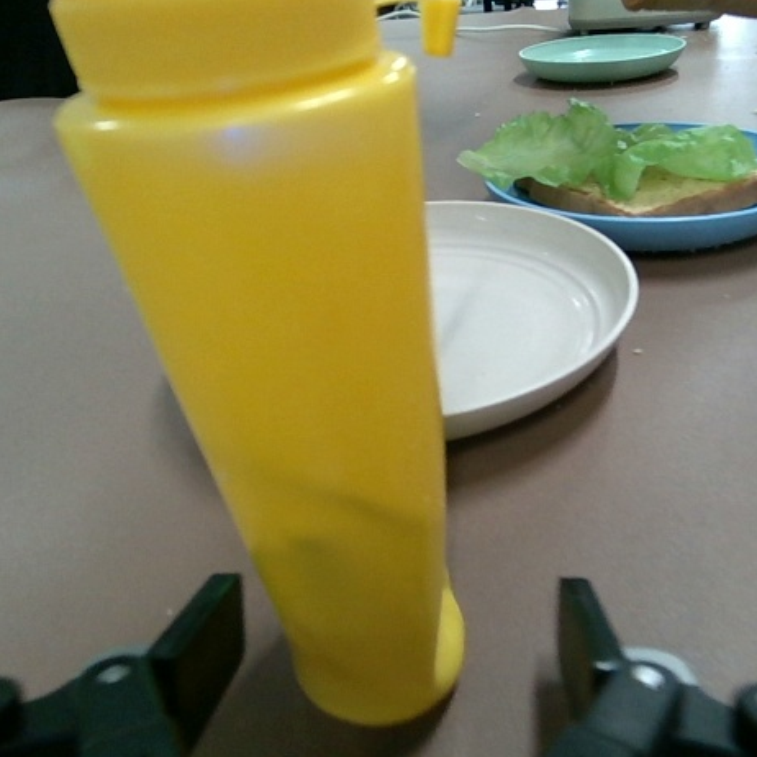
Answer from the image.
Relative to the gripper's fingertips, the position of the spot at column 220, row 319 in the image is higher.
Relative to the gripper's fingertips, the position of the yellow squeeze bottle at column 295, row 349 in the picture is higher.
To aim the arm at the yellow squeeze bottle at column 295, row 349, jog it 1.0 cm left and 7.1 cm up.
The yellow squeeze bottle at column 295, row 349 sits 8.6 cm from the camera.
